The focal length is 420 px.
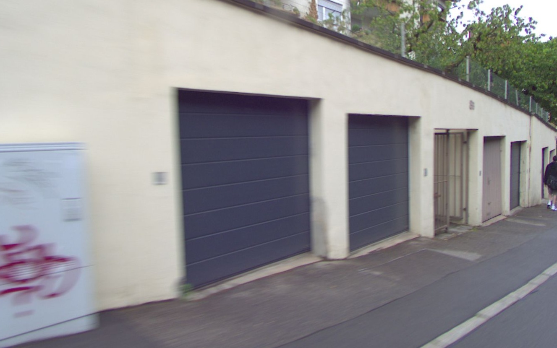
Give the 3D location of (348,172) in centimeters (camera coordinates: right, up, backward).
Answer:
(114, 3, -688)

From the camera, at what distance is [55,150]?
3.24m

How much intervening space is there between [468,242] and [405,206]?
132 centimetres

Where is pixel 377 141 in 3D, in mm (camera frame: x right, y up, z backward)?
(1784, 573, -7586)

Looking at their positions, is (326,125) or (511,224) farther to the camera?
(511,224)

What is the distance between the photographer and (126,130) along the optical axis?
13.2 feet

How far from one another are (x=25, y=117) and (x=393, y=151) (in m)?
6.30

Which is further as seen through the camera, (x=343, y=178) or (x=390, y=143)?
(x=390, y=143)

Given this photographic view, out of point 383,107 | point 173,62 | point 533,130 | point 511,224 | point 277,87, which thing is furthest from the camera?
point 533,130

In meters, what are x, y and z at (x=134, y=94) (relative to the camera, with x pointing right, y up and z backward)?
(-1.43, 0.76, -4.07)

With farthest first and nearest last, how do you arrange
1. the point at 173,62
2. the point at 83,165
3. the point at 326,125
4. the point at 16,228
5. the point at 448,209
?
the point at 448,209 > the point at 326,125 > the point at 173,62 > the point at 83,165 > the point at 16,228

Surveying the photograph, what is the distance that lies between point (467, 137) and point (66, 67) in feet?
31.7

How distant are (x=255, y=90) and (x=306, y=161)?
5.11 feet

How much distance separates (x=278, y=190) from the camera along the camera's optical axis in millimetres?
5846

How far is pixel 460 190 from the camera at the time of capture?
10852mm

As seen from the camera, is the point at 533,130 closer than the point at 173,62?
No

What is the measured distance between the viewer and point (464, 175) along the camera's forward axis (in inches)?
420

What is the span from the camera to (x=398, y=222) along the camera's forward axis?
8.25 m

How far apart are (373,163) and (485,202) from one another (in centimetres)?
563

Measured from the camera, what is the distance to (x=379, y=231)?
7660mm

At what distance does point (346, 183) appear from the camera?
6593 mm

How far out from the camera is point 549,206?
51.1 ft

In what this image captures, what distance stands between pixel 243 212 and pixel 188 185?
3.01ft
